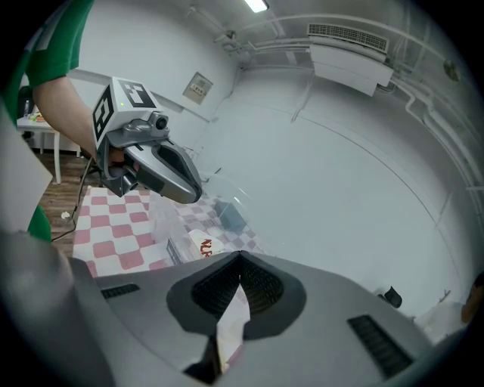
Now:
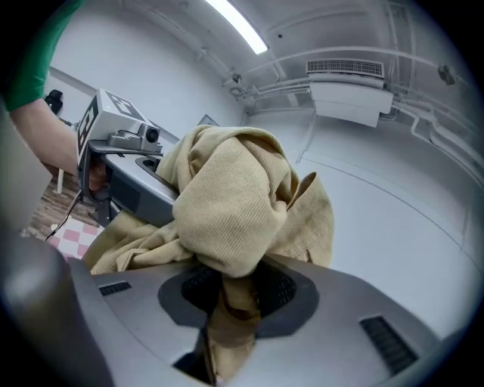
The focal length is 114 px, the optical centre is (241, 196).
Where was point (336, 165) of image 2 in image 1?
[329, 125]
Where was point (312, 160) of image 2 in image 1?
[308, 119]
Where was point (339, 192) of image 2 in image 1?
[330, 150]
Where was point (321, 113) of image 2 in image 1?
[319, 74]
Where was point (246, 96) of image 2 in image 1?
[240, 51]
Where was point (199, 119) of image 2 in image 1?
[190, 78]
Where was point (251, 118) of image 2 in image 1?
[246, 73]
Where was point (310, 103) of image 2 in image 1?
[309, 63]
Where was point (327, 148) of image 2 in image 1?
[322, 108]
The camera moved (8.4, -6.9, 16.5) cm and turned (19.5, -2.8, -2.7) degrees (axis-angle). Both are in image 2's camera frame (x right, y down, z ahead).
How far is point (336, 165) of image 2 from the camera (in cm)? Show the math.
Match in image 1: (329, 125)
Lens distortion: too large to triangulate
Estimated depth: about 118.1 cm
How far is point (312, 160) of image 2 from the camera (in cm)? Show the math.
Match in image 1: (308, 119)
Lens distortion: too large to triangulate
Estimated depth: about 139.4 cm
